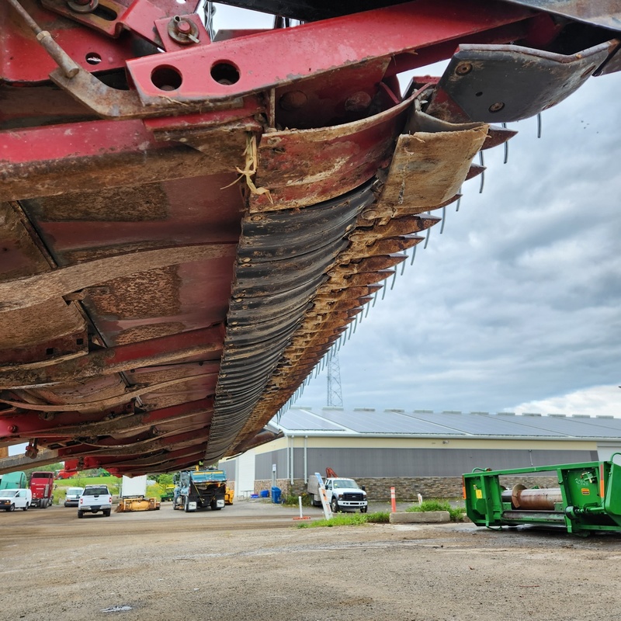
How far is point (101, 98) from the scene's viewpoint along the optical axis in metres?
1.70

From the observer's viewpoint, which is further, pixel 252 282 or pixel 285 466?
pixel 285 466

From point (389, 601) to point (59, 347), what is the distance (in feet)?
10.9

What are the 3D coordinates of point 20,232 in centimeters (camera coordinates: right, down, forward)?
(-132, -35, 258)

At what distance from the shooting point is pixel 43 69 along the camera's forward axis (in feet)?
6.72

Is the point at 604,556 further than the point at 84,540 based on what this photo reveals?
No

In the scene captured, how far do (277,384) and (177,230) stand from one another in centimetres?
452

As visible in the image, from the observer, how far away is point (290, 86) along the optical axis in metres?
1.90

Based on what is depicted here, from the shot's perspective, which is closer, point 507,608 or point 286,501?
point 507,608

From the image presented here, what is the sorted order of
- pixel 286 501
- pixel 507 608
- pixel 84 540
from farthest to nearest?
pixel 286 501
pixel 84 540
pixel 507 608

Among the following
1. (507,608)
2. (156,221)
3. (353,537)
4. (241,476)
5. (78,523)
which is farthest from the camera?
(241,476)

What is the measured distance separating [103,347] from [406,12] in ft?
10.9

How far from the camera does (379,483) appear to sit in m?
28.9

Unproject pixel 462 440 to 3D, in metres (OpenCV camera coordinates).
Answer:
(8.22, 7.05, 30.78)

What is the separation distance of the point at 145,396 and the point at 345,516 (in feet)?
32.2

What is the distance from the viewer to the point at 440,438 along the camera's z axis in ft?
99.0

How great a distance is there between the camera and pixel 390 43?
191 centimetres

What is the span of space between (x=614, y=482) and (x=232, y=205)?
23.3ft

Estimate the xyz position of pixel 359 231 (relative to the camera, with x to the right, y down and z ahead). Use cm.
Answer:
(27, -44, 317)

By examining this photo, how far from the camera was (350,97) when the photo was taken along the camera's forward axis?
2.08 m

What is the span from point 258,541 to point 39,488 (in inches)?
1221

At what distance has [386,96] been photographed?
2143 millimetres

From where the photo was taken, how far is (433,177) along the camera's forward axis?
2250 mm
